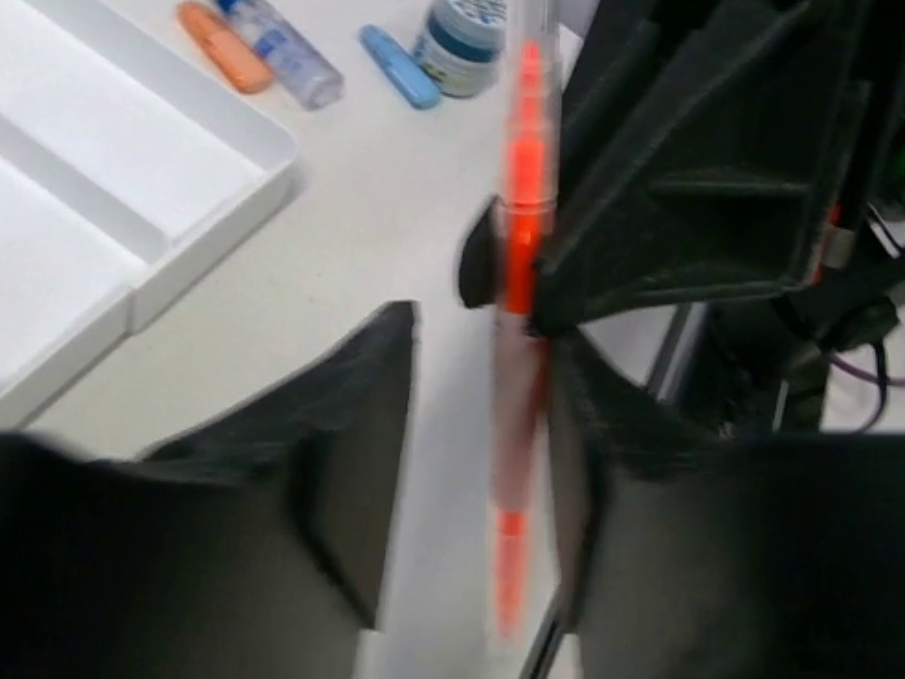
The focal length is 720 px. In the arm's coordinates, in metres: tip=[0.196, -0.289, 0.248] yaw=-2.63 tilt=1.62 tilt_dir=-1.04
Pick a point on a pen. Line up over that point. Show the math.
Pen: at (527, 147)
Where the gripper would land: (473, 325)
Offset right in the picture ≈ -0.008 m (measured parallel to the ground, though from here the point appears right of the landing spot)
Offset up in the picture ≈ 0.007 m
Picture right, in the arm's axes = (cos(yaw), sin(yaw)) = (cos(-2.63), sin(-2.63)) = (-0.872, -0.490)
Picture up, in the arm's axes = (-sin(yaw), cos(yaw)) = (0.490, -0.872)
Move = offset right * picture right + offset up * picture up = -0.008 * (-0.872, -0.490) + 0.007 * (0.490, -0.872) = (0.010, -0.002) m
Target = tip + move = (0.196, -0.289) + (0.010, -0.002) = (0.206, -0.291) m
Length of the move = sqrt(0.010^2 + (-0.002)^2) = 0.010 m
Lined up already (within 0.02 m)? 0.010 < 0.02, so yes
